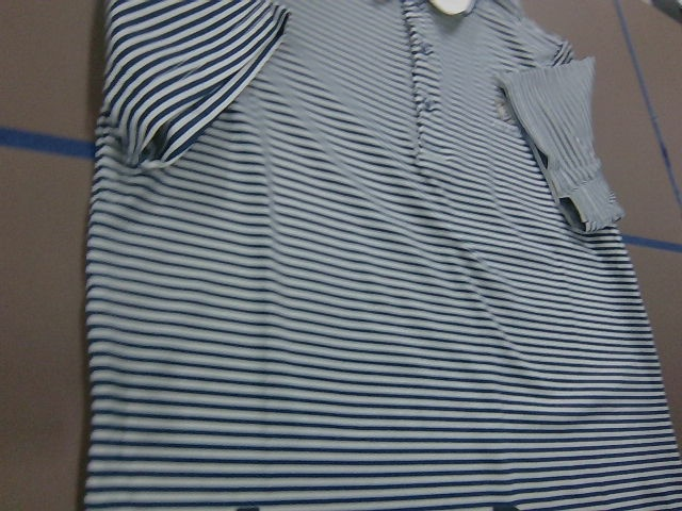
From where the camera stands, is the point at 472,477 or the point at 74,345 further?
the point at 472,477

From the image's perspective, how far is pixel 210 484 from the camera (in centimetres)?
22.5

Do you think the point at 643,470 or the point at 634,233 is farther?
the point at 634,233

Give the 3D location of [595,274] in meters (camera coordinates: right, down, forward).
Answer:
(0.225, 0.014, 0.440)

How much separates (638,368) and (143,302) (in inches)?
16.15

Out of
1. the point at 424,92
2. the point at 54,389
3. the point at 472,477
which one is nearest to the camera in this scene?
the point at 54,389

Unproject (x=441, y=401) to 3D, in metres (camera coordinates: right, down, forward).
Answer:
(0.062, 0.089, 0.306)

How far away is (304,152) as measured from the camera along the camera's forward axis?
1.006ft

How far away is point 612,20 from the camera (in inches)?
24.72

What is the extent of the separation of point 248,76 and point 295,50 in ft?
0.158

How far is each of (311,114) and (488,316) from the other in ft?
0.603

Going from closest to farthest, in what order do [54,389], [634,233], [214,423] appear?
[54,389], [214,423], [634,233]

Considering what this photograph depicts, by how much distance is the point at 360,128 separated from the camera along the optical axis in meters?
0.336

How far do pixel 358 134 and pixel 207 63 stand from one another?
0.106 m

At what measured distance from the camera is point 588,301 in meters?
0.423

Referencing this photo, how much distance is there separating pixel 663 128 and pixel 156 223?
2.069 ft

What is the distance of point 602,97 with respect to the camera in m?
0.552

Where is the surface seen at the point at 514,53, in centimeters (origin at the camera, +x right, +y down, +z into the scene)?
(16.5, -19.6, 47.4)

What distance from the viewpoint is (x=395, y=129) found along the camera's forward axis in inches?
14.02

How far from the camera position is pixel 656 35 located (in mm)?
697

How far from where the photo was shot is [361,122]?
33.8cm

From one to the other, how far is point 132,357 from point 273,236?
0.097m

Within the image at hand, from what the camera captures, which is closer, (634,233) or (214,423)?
(214,423)
